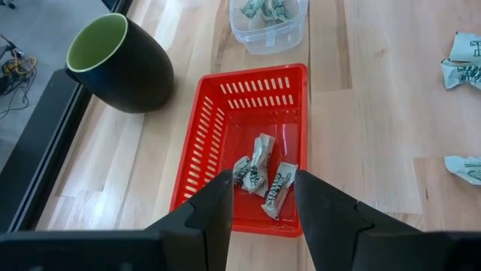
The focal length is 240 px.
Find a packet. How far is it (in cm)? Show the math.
Location: (288, 168)
Endpoints: (268, 215), (289, 164)
Size in pixels = sqrt((289 - 268)^2 + (215 - 164)^2) = 55 px
Real size ≈ 5.2 cm
Distance = focal length * real size / size in pixels = 240 * 5.2 / 55 = 22.7 cm
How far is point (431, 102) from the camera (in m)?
0.229
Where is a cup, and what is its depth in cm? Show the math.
Location: (119, 64)
Endpoints: (99, 97), (147, 33)
Size in pixels = sqrt((147 - 99)^2 + (97 - 33)^2) = 80 px
Real size ≈ 9.4 cm
Distance = focal length * real size / size in pixels = 240 * 9.4 / 80 = 28.2 cm
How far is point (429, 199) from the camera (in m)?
0.197
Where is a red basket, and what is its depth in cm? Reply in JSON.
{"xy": [249, 102], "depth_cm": 27.5}
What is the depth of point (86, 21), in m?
2.330
